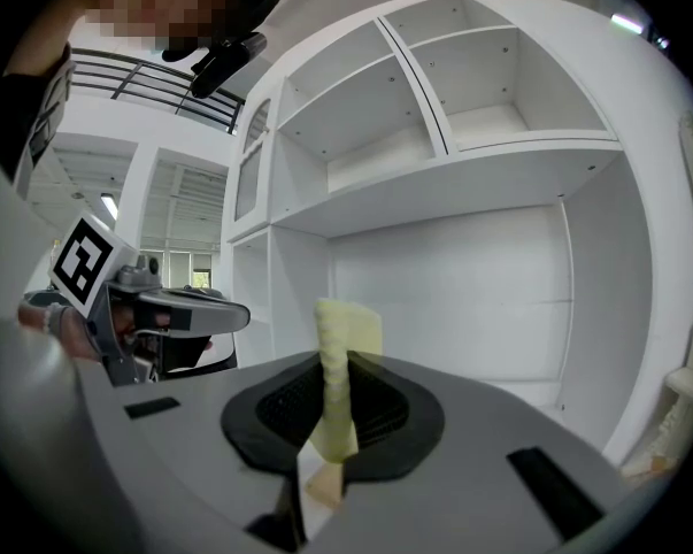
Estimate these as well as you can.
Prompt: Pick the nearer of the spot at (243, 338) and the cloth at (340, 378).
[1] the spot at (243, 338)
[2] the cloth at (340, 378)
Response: [2] the cloth at (340, 378)

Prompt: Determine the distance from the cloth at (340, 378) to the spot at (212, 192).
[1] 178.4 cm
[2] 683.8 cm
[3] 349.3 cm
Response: [3] 349.3 cm

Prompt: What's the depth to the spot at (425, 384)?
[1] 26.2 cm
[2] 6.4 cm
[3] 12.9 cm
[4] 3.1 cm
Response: [2] 6.4 cm

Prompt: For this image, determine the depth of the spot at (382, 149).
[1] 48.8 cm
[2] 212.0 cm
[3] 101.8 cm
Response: [1] 48.8 cm

